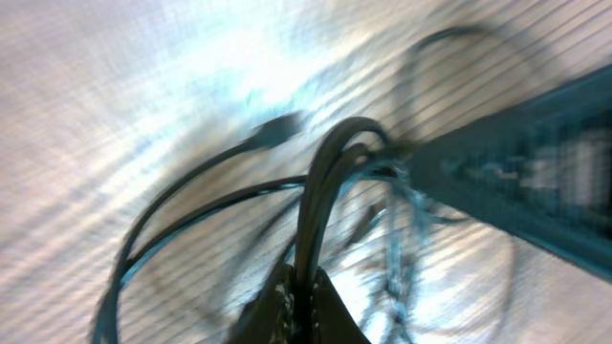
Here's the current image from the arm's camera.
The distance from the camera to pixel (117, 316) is 18.9 centimeters.
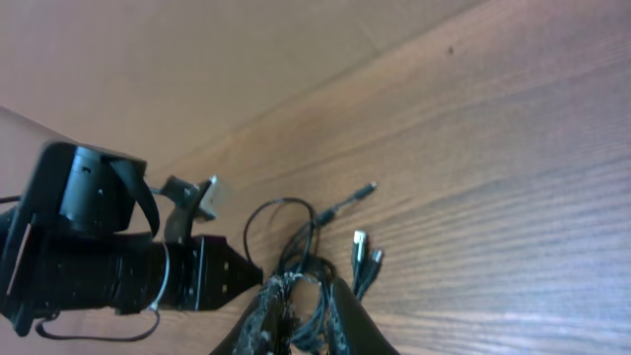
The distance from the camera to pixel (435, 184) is 34.4 centimeters.
